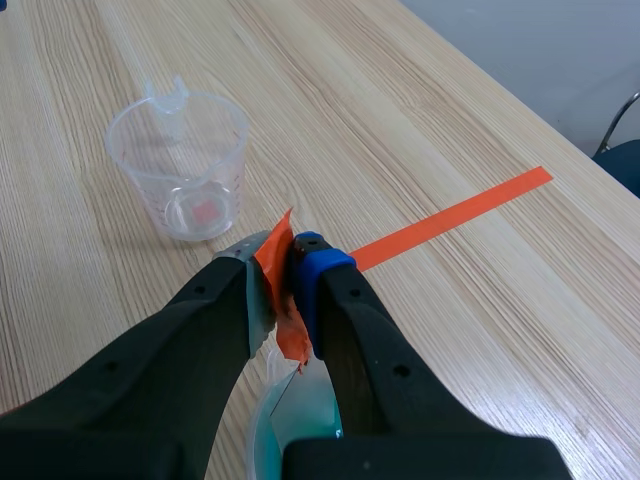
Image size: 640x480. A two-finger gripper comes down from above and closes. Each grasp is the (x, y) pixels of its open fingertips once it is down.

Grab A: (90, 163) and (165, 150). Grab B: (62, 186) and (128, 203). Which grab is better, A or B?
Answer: A

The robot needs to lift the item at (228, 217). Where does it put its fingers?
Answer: [[97, 155], [161, 156]]

